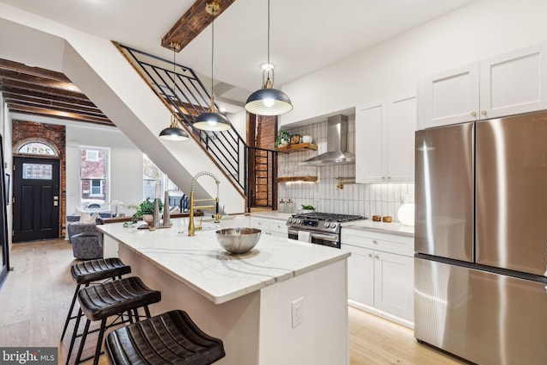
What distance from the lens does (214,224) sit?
2.97 meters

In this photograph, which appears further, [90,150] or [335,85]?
[90,150]

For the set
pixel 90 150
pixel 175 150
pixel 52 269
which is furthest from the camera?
pixel 90 150

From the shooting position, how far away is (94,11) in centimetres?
266

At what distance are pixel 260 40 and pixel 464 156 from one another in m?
2.44

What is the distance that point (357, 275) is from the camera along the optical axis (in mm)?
2946

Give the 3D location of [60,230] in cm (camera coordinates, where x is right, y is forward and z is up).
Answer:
(-565, 717, -127)

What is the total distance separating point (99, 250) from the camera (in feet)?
16.6

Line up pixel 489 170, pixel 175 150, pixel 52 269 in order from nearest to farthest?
1. pixel 489 170
2. pixel 175 150
3. pixel 52 269

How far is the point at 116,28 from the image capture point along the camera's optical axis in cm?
298

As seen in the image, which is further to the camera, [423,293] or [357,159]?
[357,159]

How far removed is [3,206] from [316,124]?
498 centimetres

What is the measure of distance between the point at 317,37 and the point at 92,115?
5.85 metres

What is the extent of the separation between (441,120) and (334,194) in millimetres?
1890

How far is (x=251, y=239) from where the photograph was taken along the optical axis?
1.63 m

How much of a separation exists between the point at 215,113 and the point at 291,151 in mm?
1921

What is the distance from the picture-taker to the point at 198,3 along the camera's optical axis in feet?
8.21

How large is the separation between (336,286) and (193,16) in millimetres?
2727

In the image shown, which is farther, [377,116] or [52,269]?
[52,269]

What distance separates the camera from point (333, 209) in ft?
13.0

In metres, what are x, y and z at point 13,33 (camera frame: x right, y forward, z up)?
(-2.66, 2.77, 1.53)

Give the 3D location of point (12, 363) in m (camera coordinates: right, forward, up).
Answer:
(-1.95, 2.02, -1.35)

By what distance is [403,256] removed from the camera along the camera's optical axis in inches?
100
